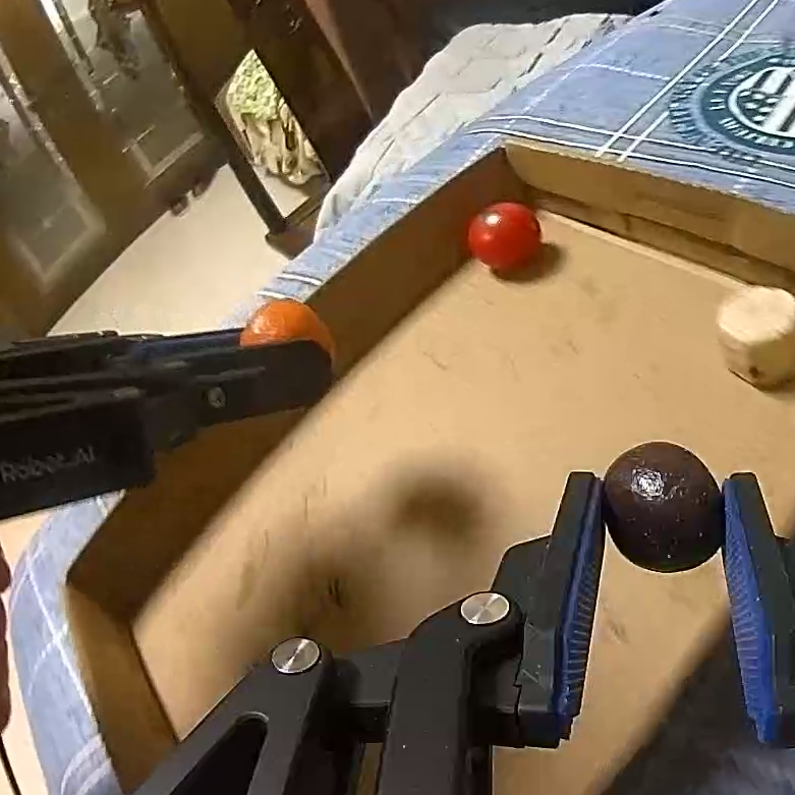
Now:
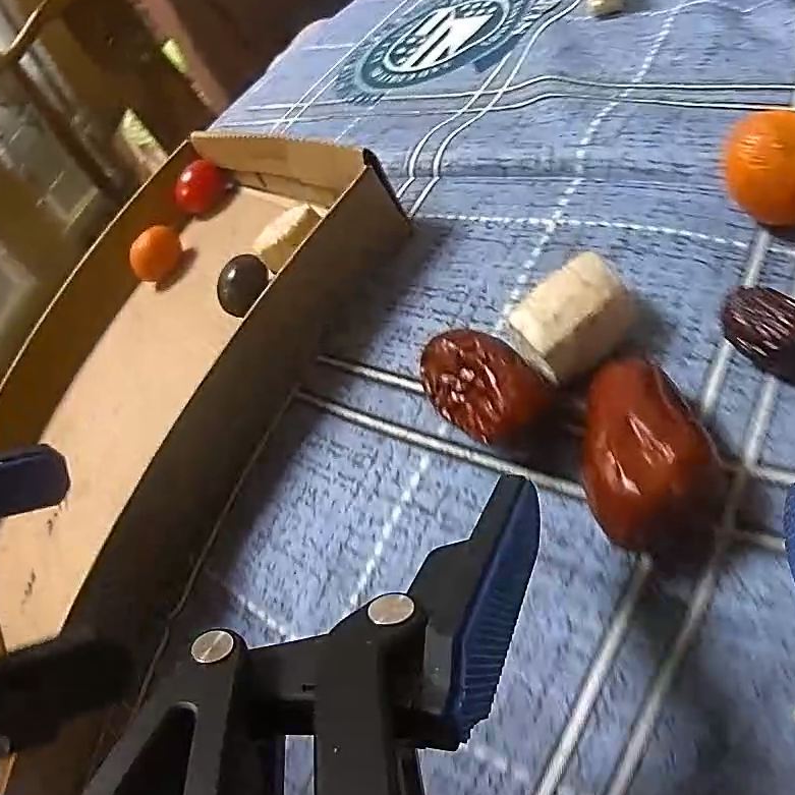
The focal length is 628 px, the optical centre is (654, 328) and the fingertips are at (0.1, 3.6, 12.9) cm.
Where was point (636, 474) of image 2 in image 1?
out of view
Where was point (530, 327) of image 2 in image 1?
out of view
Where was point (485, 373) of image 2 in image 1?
out of view
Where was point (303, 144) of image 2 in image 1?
[772, 213]
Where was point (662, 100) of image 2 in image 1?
out of view
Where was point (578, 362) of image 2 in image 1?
out of view
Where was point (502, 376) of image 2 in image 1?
out of view
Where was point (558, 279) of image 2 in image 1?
out of view
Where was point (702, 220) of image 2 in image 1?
out of view
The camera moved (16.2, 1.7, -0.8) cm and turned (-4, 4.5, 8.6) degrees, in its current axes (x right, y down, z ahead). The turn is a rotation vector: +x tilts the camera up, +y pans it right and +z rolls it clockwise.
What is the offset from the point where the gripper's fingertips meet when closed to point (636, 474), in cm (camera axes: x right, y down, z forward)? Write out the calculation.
In image 1: out of view, so can't triangulate
Depth: about 12.3 cm
Right of the camera = (x - centre x) * depth / focal length = (636 - 654) * 12.3 / 628 = -0.4 cm
Down from the camera = (y - centre y) * depth / focal length = (474 - 328) * 12.3 / 628 = 2.9 cm
Offset = (right, down, depth) - fingertips = (-0.4, 2.9, 12.3) - (0.1, 3.6, 12.9) = (-0.5, -0.7, -0.6) cm
Between the fingers? yes
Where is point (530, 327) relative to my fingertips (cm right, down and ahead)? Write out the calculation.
In image 1: out of view, so can't triangulate
Depth: about 15.4 cm
Right of the camera = (x - centre x) * depth / focal length = (530 - 654) * 15.4 / 628 = -3.0 cm
Down from the camera = (y - centre y) * depth / focal length = (327 - 328) * 15.4 / 628 = 0.0 cm
Offset = (right, down, depth) - fingertips = (-3.0, 0.0, 15.4) - (0.1, 3.6, 12.9) = (-3.1, -3.6, 2.5) cm
Between the fingers? no
